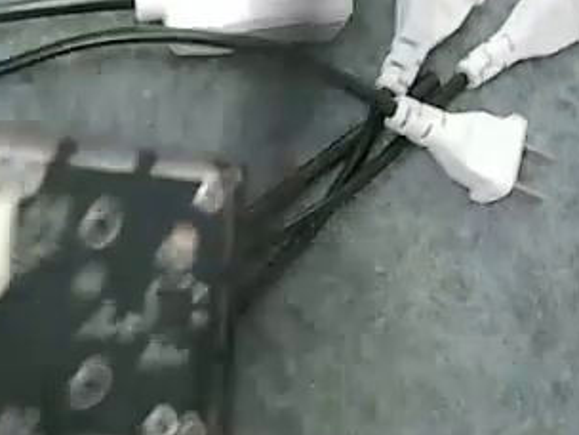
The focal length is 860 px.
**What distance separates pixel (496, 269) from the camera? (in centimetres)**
About 27.0 cm

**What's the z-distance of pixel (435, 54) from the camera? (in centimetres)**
About 27.1 cm

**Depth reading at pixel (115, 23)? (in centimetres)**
About 25.0 cm

